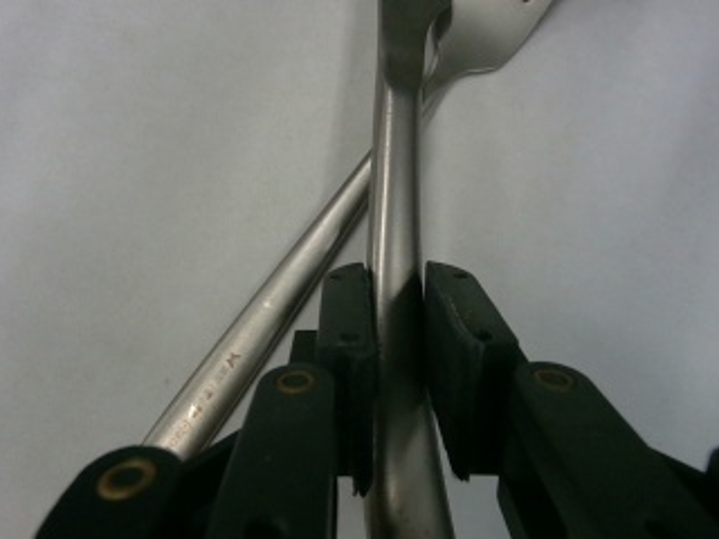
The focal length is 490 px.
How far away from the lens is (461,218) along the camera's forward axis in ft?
0.42

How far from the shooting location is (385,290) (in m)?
0.09

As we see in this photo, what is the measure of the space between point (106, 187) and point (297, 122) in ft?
0.17

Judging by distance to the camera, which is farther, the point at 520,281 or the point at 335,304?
the point at 520,281

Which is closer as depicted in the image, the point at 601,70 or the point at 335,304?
the point at 335,304

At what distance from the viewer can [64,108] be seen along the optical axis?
129 millimetres

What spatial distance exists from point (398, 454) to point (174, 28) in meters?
0.12

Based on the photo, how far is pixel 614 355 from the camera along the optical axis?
127 mm

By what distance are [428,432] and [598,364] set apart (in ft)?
0.22

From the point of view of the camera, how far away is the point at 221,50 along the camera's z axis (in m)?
0.13

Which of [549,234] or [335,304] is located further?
[549,234]

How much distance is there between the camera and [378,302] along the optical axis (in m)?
0.09

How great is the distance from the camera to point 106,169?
128 mm

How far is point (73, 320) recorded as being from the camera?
0.408 ft

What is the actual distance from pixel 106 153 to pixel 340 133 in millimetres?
62

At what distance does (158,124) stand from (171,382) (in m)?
0.07

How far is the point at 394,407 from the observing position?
0.08 metres

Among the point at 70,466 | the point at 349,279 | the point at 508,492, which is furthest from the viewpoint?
the point at 70,466

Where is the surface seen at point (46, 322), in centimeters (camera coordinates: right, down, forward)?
(-8.1, 1.4, 12.4)

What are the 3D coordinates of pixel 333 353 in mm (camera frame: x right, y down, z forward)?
(-4, 12, 71)

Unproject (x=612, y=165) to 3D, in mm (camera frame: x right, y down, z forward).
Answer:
(68, -28, 132)

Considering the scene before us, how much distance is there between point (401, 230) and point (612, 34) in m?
0.10

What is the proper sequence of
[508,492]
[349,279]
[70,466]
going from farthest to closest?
[70,466], [349,279], [508,492]
